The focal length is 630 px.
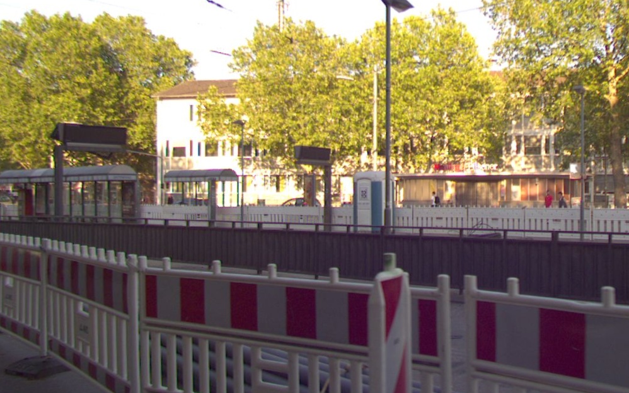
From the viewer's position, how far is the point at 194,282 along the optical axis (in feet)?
37.9

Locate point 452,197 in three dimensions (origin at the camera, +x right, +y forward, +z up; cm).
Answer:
(953, 4253, -7)

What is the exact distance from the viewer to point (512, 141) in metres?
59.0

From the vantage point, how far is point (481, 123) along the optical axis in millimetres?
60114

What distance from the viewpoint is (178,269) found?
43.6ft

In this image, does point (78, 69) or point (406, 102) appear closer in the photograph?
point (406, 102)

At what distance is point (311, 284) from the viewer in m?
10.4

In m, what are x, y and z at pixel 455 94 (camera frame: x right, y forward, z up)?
(11.66, 50.67, 8.16)

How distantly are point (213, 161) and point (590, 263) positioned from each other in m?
63.8

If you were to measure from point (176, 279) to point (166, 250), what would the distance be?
5.88 feet

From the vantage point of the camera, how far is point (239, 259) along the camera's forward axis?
1206 cm

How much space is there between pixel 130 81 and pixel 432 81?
141 ft

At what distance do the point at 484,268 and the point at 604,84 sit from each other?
99.3 ft

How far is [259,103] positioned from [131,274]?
146 ft

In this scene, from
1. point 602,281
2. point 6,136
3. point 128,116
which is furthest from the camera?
point 128,116

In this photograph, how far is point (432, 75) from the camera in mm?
49309

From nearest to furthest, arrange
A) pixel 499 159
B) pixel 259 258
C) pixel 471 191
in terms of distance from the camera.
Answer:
pixel 259 258 < pixel 471 191 < pixel 499 159

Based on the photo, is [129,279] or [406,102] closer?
[129,279]

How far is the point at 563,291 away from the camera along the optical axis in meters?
7.67

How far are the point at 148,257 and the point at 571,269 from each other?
9.31m

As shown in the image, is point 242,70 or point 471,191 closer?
point 471,191

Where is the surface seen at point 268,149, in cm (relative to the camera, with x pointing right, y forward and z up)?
(-382, 5539, 394)

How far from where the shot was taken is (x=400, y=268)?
9518 millimetres
